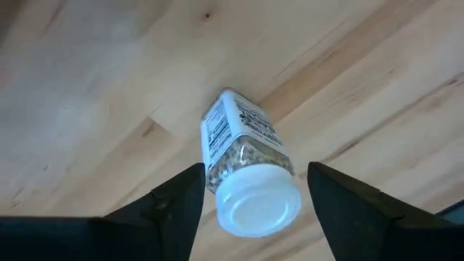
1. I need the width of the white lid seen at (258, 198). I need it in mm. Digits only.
43
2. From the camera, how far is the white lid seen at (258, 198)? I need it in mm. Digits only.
114
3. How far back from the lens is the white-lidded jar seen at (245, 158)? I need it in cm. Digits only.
12.4
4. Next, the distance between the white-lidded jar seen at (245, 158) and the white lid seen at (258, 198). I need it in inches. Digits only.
0.9
